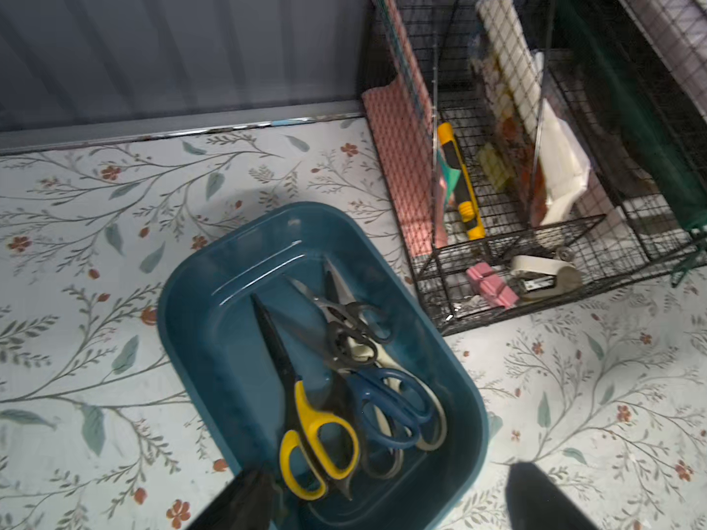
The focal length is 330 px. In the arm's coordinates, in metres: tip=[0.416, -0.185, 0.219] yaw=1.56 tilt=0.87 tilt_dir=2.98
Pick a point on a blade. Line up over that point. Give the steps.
Blade: pixel (269, 333)
Going straight down, the gripper lands at: (346, 453)
Error right in the image ≈ -0.071 m
Error up in the image ≈ 0.092 m
Image right, in the arm's axes = (cos(yaw), sin(yaw)) = (cos(1.56), sin(1.56)) = (0.011, 1.000)
Image up, in the arm's axes = (-sin(yaw), cos(yaw)) = (-1.000, 0.011)
Move = error right × image right + error up × image up = -0.071 × (0.011, 1.000) + 0.092 × (-1.000, 0.011) = (-0.093, -0.070) m
New position = tip + move = (0.416, -0.185) + (-0.093, -0.070) = (0.323, -0.255) m
Length of the move = √((-0.093)² + (-0.070)²) = 0.116 m
Lined up already (within 0.02 m)? 0.116 ≥ 0.02, so no
